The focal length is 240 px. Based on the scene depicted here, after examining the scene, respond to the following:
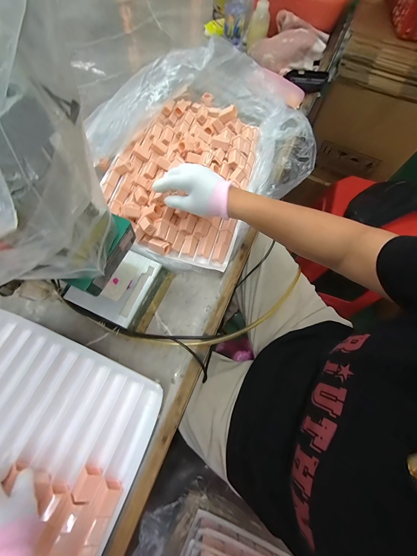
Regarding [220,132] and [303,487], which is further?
[220,132]

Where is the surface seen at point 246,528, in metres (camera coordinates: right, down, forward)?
(0.079, 0.517, 0.487)

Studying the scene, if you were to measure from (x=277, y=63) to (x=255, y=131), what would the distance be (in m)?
0.227

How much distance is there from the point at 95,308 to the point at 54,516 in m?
0.267

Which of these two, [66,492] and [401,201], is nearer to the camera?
[66,492]

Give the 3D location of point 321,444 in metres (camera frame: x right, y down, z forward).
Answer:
(0.110, 0.162, 0.230)

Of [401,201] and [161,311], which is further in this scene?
[401,201]

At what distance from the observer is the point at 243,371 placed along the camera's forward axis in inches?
19.34

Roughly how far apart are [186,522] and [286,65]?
3.532 feet

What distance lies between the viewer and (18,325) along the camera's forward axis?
0.384m

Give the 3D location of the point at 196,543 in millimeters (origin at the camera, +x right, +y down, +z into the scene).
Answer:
(-21, 468, 416)

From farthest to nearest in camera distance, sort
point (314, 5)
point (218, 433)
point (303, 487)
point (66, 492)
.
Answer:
point (314, 5) → point (218, 433) → point (66, 492) → point (303, 487)

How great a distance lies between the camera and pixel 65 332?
1.378 feet

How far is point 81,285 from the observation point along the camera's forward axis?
249 mm

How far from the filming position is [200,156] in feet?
1.605

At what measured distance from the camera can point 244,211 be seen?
369mm

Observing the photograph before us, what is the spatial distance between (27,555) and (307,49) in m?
0.989

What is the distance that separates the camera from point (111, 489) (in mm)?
312

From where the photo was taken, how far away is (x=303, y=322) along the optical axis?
48.6 centimetres

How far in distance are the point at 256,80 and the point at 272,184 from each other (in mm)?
274

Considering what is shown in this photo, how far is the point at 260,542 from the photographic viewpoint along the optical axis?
1.559 ft

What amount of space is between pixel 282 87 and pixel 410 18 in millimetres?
385

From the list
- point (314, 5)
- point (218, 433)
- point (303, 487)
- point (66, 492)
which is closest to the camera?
point (303, 487)
